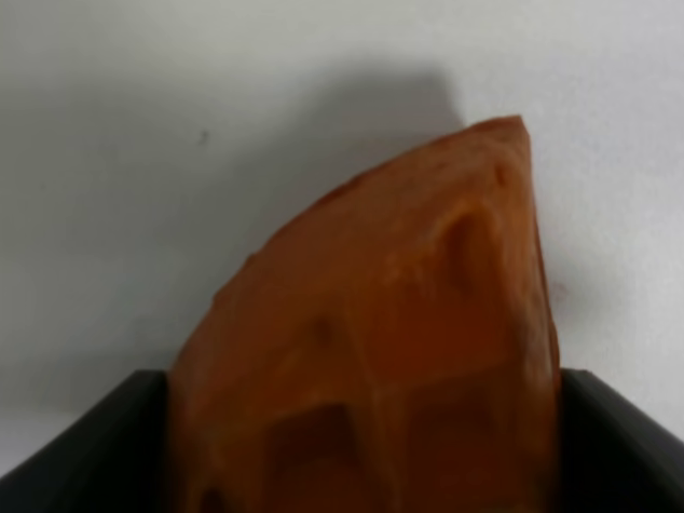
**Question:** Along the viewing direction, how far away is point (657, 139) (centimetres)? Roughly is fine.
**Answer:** ~11 centimetres

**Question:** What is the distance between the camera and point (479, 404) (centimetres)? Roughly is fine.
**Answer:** ~9 centimetres

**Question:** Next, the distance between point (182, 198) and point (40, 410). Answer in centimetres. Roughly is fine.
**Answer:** ~5 centimetres

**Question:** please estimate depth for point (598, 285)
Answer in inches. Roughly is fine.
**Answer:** ~5 inches

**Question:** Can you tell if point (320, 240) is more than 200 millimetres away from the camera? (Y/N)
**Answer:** N

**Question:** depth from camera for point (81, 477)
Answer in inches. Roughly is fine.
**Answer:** ~3 inches

